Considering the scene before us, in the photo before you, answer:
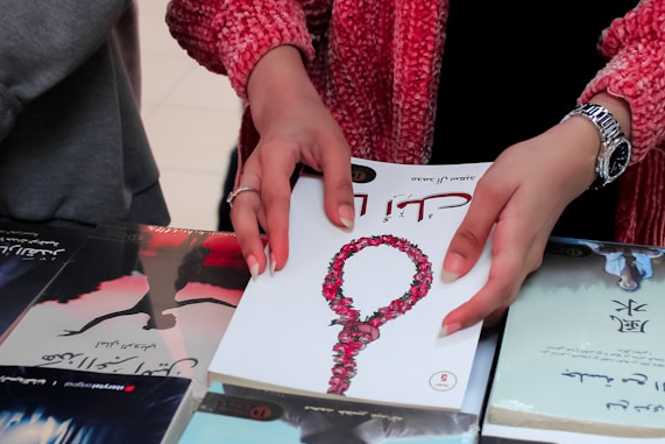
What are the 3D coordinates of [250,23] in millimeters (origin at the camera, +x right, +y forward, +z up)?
(-76, 928, 187)

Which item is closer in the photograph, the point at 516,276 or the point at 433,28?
the point at 516,276

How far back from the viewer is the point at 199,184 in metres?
2.63

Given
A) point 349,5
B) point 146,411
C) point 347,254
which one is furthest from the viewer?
point 349,5

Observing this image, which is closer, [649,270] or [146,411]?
[146,411]

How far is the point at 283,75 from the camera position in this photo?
920 millimetres

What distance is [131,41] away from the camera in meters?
1.19

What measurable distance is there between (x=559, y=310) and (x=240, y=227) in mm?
275

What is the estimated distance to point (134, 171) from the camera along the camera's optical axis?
3.57ft

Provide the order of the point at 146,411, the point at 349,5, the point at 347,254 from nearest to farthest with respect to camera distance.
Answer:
the point at 146,411
the point at 347,254
the point at 349,5

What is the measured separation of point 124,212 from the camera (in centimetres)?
103

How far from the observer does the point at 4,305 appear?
82cm

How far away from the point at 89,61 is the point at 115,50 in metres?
0.07

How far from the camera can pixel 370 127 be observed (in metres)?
1.05

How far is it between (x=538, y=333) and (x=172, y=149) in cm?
217

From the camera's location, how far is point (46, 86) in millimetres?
874

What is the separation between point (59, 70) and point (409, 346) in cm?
40

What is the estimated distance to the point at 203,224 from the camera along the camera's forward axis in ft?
8.12

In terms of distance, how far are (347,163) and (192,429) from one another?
29 centimetres

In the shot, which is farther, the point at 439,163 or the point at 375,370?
the point at 439,163

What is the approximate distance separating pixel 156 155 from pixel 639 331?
215cm

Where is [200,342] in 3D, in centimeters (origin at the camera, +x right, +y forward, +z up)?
(-10, 77, -9)

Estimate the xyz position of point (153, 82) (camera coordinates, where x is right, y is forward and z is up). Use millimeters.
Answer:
(-579, 3201, 453)
